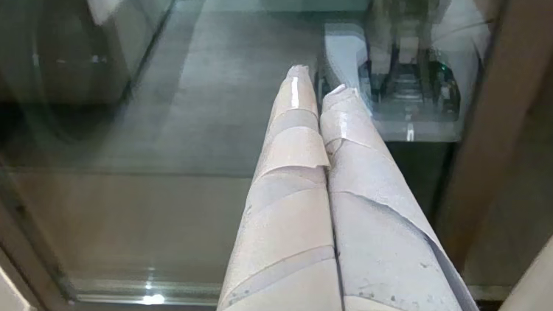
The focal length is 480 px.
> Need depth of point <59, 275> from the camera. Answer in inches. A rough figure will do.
47 in
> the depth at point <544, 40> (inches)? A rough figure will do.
25 in
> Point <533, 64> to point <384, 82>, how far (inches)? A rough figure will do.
8 in
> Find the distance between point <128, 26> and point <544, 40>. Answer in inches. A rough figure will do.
23 in
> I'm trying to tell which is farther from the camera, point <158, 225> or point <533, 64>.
point <158, 225>
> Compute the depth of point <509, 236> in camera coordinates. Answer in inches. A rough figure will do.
38 in
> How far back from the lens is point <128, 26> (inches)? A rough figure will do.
28 in
